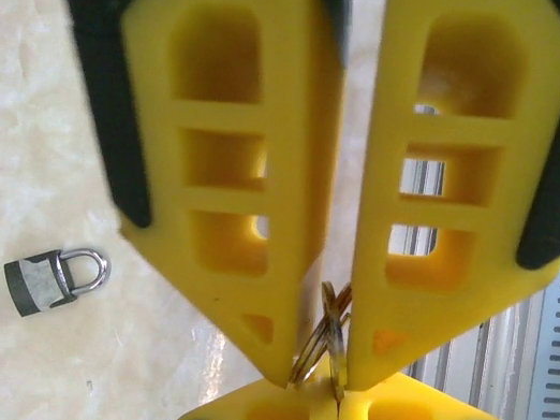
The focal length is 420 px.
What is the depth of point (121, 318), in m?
0.258
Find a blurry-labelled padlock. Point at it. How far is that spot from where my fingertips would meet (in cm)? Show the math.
Where the fingertips would meet: at (339, 379), depth ~ 9.4 cm
Blurry-labelled padlock: at (41, 285), depth ~ 24.2 cm
Ahead = object depth - fingertip depth = 24.2 - 9.4 = 14.8 cm
Right of the fingertips ~ -17.1 cm
Down from the fingertips ~ 0.1 cm
Distance = sqrt(ahead**2 + right**2 + down**2) = sqrt(14.8**2 + (-17.1)**2 + 0.1**2) = 22.6 cm
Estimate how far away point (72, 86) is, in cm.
25.2
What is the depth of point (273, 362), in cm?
6.4
